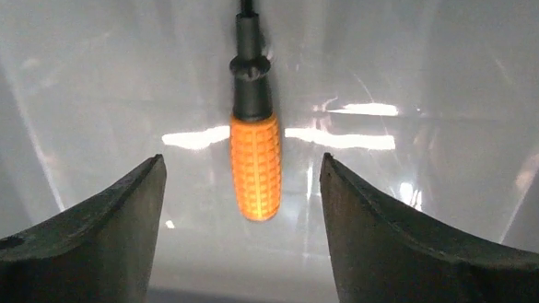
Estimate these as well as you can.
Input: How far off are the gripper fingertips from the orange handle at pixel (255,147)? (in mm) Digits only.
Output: 16
